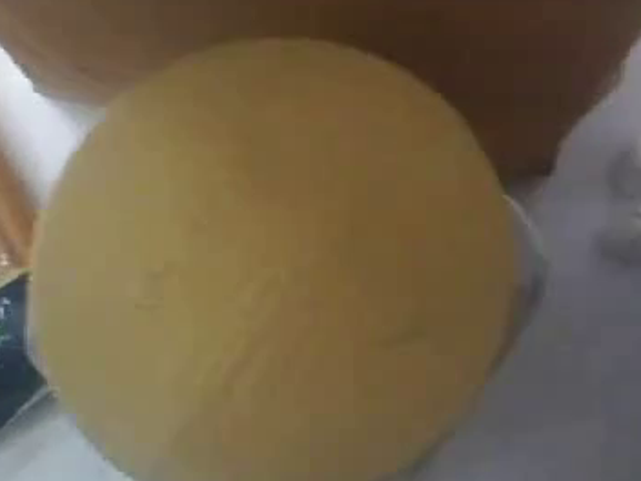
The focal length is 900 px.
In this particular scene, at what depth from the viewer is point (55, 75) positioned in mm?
308

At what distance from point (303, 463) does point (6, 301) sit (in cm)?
19.0

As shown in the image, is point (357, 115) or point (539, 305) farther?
point (539, 305)

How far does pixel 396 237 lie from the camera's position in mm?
170

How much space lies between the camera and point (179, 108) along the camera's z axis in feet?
0.594

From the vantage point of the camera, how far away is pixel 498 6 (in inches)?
8.01

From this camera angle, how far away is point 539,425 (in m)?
0.318

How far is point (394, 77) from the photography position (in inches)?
7.16

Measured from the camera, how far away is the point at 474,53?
0.230m

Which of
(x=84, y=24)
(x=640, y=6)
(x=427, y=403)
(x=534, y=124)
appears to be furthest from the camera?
(x=534, y=124)

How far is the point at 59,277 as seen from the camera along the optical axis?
6.77 inches

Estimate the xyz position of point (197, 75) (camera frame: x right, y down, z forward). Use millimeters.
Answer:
(-26, -34, 184)

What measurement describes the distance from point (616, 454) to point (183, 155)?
0.206 meters

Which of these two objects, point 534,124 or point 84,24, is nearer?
point 84,24

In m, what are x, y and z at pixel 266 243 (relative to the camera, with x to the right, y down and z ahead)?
(-0.010, 0.000, 0.170)

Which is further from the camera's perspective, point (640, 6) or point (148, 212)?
point (640, 6)

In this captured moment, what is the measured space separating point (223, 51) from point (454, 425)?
0.287 ft

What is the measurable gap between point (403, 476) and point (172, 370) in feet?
0.150

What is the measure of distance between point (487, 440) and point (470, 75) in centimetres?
13.5

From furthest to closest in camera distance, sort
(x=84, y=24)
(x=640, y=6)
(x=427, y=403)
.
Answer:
1. (x=84, y=24)
2. (x=640, y=6)
3. (x=427, y=403)

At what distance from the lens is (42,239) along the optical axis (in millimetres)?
175

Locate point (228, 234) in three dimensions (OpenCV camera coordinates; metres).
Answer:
(-0.018, -0.001, 0.172)

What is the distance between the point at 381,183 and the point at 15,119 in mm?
228
